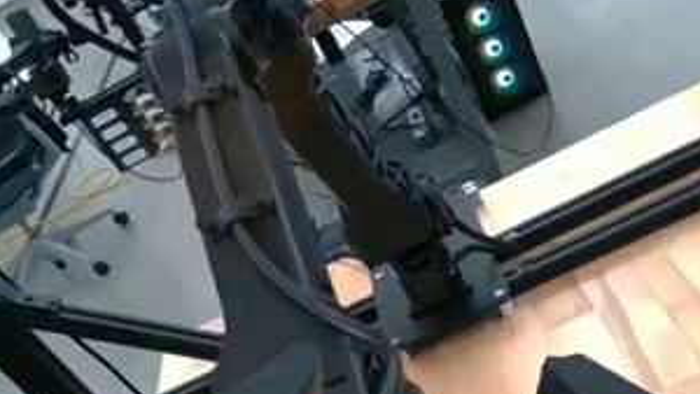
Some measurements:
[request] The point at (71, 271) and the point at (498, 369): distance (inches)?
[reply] Around 119.3 inches, point to point.
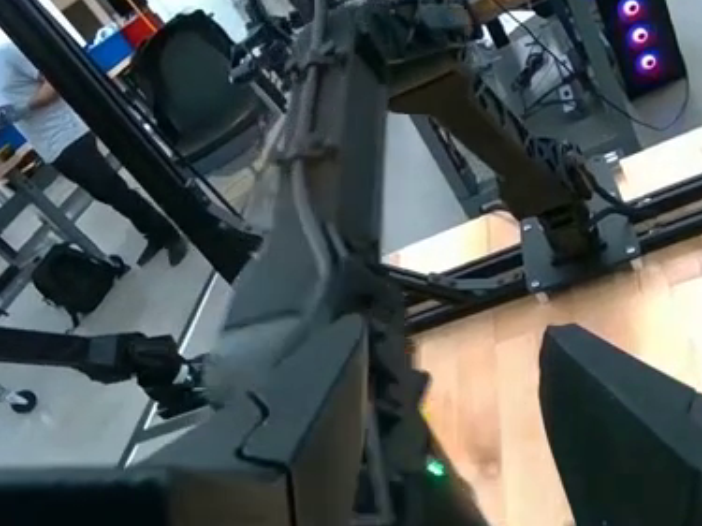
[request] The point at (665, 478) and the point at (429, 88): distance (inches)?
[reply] Around 15.2 inches, point to point.
